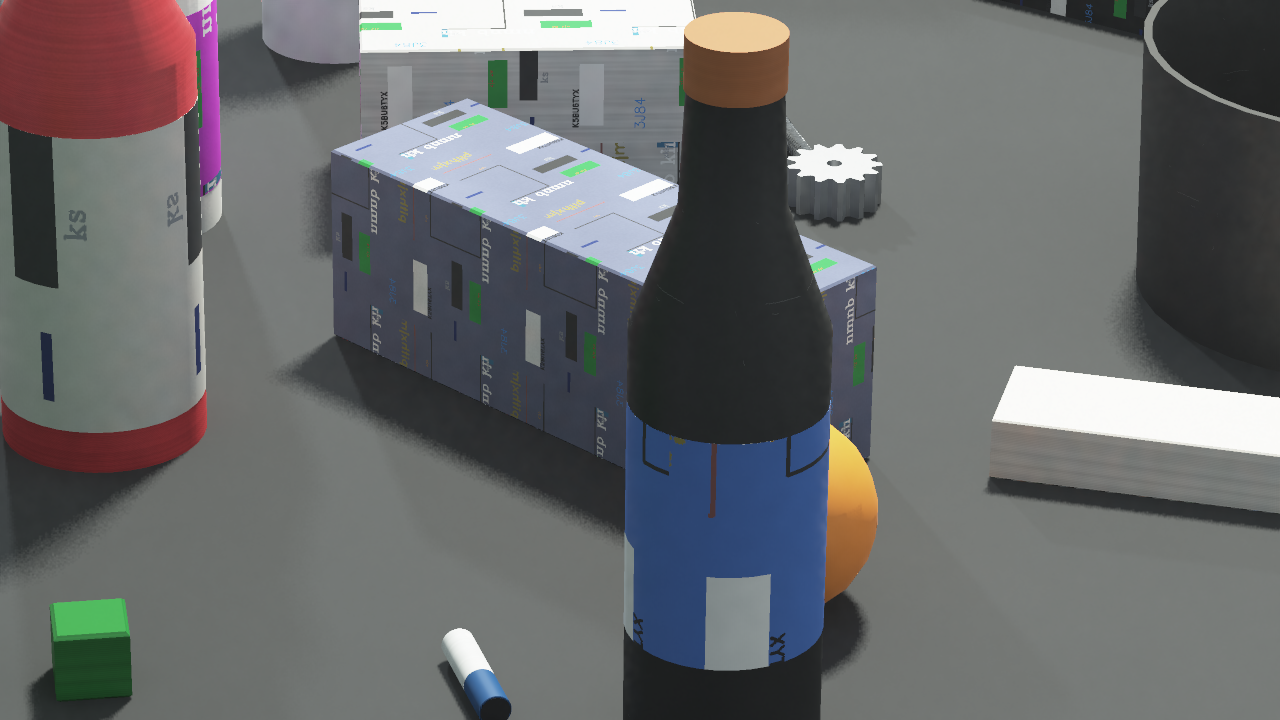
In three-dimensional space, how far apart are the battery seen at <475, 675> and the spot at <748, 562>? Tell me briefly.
0.4 ft or so.

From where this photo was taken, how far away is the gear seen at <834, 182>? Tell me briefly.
It's 6.0 ft away.

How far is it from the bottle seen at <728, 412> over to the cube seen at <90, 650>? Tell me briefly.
I'd say 0.7 ft.

